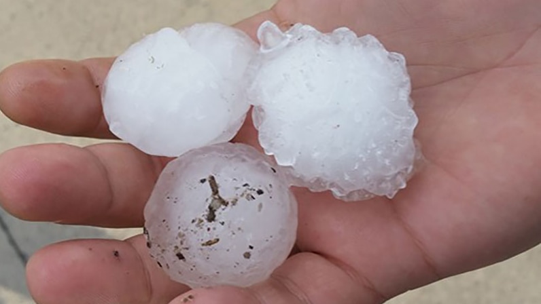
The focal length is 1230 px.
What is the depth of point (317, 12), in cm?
31.2
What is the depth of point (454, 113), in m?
0.29
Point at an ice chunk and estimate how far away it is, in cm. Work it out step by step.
Position in the image: (334, 110)
Edges: (260, 27), (403, 187)
Span in pixels = sqrt((403 - 260)^2 + (187 - 27)^2) = 215 px
Actual span ≈ 4.9 cm
Depth = focal length * actual span / span in pixels = 1230 * 4.9 / 215 = 28.0 cm
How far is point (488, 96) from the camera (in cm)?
29.0
